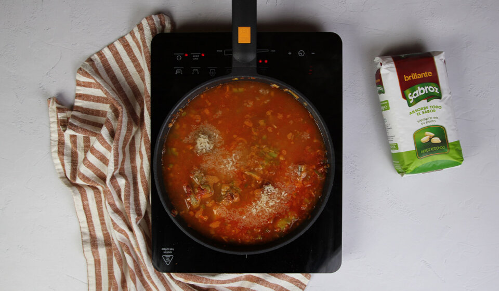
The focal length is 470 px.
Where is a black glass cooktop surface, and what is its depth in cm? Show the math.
Location: (277, 63)
Opposite edges: (252, 271), (259, 34)
Size in the image = √((259 - 252)² + (271 - 34)²) = 237 px
True size ≈ 34.7 cm
Distance from the camera = focal length · true size / size in the image = 470 · 34.7 / 237 = 68.8 cm
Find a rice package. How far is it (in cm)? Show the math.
Location: (418, 111)
Opposite edges: (405, 54), (431, 171)
Size in the image = √((431 - 405)² + (171 - 54)²) = 120 px
True size ≈ 17.4 cm
Distance from the camera = focal length · true size / size in the image = 470 · 17.4 / 120 = 68.1 cm
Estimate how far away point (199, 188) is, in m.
0.66
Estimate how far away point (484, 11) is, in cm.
72.8
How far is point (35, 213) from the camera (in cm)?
76.0
